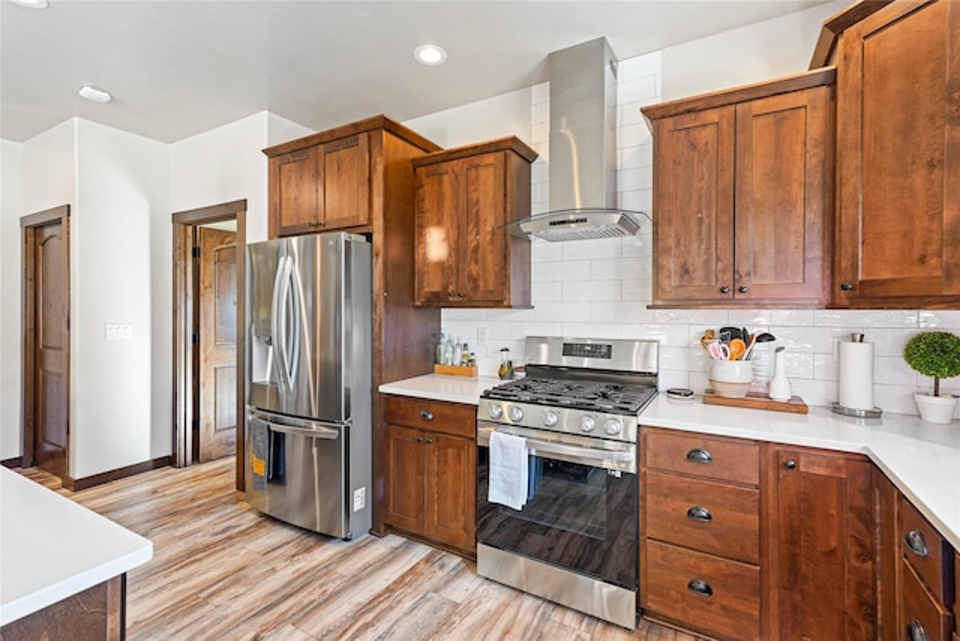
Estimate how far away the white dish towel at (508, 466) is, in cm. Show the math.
Edges: (509, 434), (508, 507)
Real size ≈ 34.5 cm
Apparent size = √((509 − 508)² + (507 − 434)²) = 73 px
Focal length ≈ 460 px
Distance = focal length × real size ÷ apparent size = 460 × 34.5 ÷ 73 = 217.4 cm
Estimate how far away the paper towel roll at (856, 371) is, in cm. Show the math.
Edges: (855, 341), (855, 410)
Real size ≈ 28.9 cm
Apparent size = 410 − 341 = 69 px
Distance = focal length × real size ÷ apparent size = 460 × 28.9 ÷ 69 = 192.7 cm
